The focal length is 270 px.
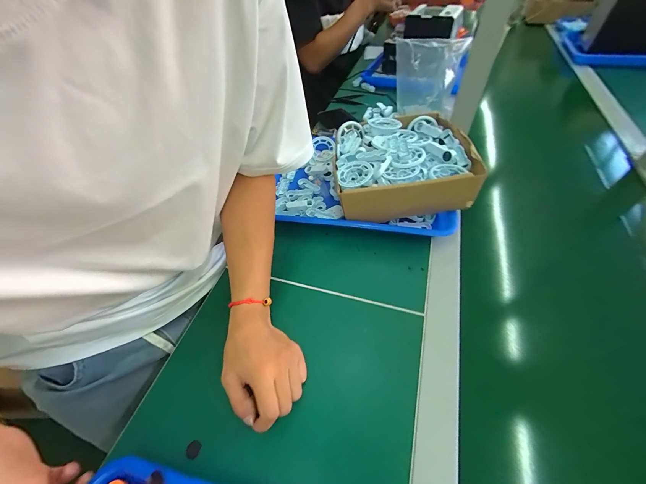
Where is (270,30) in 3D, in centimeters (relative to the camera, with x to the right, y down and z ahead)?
(-4.0, -16.5, 21.4)

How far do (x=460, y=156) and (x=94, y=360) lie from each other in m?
0.599

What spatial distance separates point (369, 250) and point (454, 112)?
38.2 cm

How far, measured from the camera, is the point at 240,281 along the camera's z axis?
33.9cm

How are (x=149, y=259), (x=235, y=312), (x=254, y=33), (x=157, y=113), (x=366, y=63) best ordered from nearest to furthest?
1. (x=157, y=113)
2. (x=254, y=33)
3. (x=149, y=259)
4. (x=235, y=312)
5. (x=366, y=63)

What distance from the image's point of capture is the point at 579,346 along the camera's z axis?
37.09 inches

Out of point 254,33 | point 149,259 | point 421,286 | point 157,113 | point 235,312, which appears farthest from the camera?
point 421,286

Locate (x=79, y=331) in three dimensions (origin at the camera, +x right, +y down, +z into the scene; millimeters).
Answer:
(-289, 106, 327)

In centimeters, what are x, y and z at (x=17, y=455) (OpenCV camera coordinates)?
(-25.1, 17.6, 22.7)

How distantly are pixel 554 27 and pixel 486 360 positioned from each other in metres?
1.290

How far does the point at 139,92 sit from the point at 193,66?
39mm

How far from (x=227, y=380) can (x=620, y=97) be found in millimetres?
886

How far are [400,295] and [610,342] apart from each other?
0.857 metres

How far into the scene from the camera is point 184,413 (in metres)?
0.325

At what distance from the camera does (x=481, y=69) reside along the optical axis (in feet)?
1.523

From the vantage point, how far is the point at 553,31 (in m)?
0.860

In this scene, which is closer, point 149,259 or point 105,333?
point 149,259

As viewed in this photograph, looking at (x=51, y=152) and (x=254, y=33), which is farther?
(x=254, y=33)

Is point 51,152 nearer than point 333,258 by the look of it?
Yes

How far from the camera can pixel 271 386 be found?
0.902ft

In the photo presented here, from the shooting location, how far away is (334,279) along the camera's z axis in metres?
0.415

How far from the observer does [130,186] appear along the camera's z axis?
0.198 m

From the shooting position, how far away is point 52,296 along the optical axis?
0.223 m
